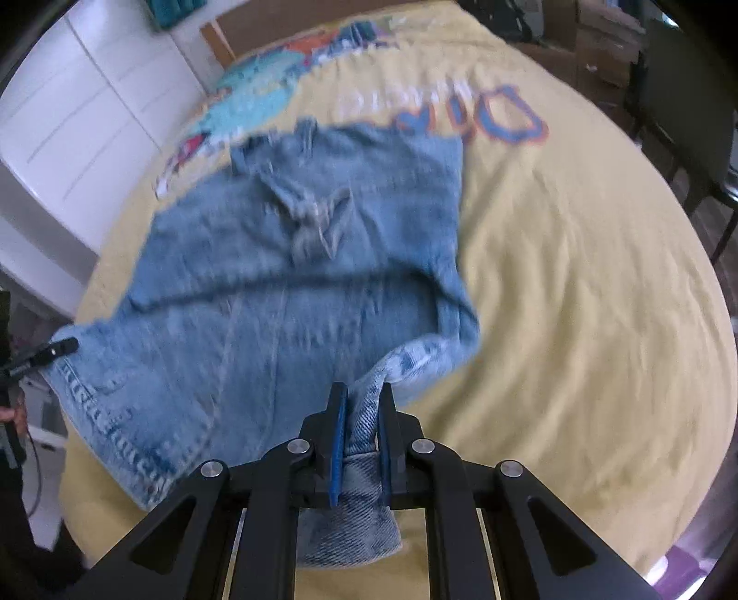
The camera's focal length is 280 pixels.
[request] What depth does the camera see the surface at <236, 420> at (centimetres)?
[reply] About 22.5 cm from the camera.
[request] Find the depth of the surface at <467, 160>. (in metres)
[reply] About 0.281 m.
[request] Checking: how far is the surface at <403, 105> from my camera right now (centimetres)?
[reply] 38.5 cm or so.
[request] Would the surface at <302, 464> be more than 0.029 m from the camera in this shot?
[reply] Yes.
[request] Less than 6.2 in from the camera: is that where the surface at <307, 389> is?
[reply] No.
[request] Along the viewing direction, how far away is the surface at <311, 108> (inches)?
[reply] Depth: 18.5 in.
